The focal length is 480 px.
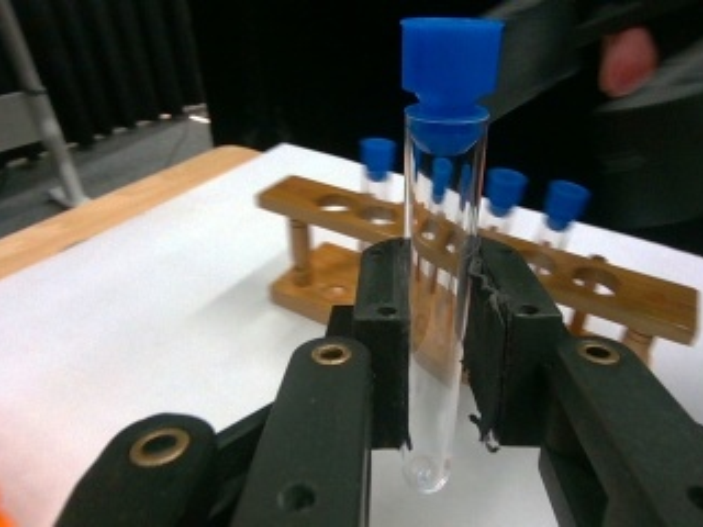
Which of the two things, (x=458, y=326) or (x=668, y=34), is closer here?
(x=458, y=326)

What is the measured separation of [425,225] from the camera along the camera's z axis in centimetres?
7.5

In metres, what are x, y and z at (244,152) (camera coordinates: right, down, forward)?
(-0.132, -0.139, 0.610)

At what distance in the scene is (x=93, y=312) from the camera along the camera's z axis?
1.110 feet

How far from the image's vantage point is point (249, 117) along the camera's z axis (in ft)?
4.858

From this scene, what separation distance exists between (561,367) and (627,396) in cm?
1.0

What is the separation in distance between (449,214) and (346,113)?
124.7cm

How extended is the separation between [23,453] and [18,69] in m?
1.571

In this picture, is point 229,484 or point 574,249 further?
point 574,249

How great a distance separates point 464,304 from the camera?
0.271 feet

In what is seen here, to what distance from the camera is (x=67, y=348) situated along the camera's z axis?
31.2 cm

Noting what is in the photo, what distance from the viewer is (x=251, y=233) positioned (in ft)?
1.376

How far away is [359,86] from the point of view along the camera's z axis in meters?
1.175

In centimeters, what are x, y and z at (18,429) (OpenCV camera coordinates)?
(-17.4, 8.7, 26.4)

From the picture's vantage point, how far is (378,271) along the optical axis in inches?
3.46

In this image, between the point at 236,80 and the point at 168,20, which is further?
the point at 168,20

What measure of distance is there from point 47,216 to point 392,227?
1.771 meters
